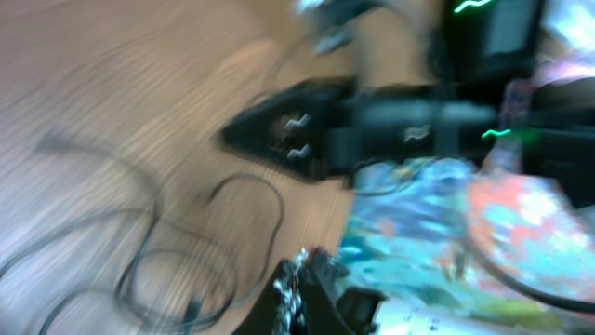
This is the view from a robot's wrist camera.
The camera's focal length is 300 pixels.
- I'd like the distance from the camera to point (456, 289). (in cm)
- around 121.2 cm
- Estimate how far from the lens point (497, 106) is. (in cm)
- around 20.4 cm
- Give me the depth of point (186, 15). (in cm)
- around 59.6 cm
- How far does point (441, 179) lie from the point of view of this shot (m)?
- around 0.899 m
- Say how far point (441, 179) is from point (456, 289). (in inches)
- around 23.5 in
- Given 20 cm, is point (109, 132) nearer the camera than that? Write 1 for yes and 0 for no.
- 0
